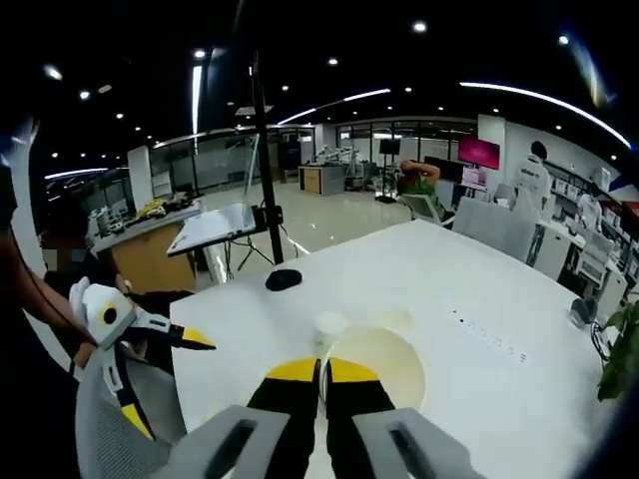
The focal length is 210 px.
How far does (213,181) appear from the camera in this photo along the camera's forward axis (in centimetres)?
526.3

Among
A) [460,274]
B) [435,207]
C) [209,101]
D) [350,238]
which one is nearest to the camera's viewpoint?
[460,274]

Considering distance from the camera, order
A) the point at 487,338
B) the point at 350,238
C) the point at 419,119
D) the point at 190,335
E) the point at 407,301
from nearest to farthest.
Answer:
the point at 190,335, the point at 487,338, the point at 407,301, the point at 350,238, the point at 419,119

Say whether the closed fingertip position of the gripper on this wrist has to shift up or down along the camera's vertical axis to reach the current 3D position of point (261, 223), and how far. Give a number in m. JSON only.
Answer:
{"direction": "up", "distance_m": 0.164}

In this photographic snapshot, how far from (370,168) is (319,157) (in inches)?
52.19

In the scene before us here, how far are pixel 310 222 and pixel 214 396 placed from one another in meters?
3.099

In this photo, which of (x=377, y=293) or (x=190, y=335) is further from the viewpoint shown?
(x=377, y=293)

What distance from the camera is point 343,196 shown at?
4.856m

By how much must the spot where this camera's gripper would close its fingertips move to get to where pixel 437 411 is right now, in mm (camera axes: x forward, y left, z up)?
(105, -180, -198)

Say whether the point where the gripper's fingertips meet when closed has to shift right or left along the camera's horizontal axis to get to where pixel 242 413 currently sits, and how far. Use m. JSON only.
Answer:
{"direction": "left", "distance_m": 0.037}

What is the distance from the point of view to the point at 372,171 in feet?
16.248

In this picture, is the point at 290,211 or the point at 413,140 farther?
the point at 413,140

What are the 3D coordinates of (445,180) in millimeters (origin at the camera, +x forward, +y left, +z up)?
(3514, -2538, 1549)

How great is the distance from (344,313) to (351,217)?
310.7 centimetres

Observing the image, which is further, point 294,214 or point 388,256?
point 294,214

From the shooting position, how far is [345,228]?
9.912 feet

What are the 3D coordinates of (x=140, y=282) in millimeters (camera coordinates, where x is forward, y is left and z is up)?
(1415, 1676, -246)

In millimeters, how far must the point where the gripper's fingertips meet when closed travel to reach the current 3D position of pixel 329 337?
199

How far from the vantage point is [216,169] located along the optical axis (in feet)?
17.036

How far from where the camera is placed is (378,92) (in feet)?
10.216

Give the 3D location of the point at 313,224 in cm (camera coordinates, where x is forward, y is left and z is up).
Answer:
(319.5, 11.3, 49.6)

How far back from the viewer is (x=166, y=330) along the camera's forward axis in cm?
20.9

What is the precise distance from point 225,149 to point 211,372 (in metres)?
6.371

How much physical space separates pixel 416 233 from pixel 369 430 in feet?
3.168

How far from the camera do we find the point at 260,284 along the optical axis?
57.6 cm

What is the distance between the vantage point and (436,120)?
3844 mm

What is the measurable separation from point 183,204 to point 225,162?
4367 millimetres
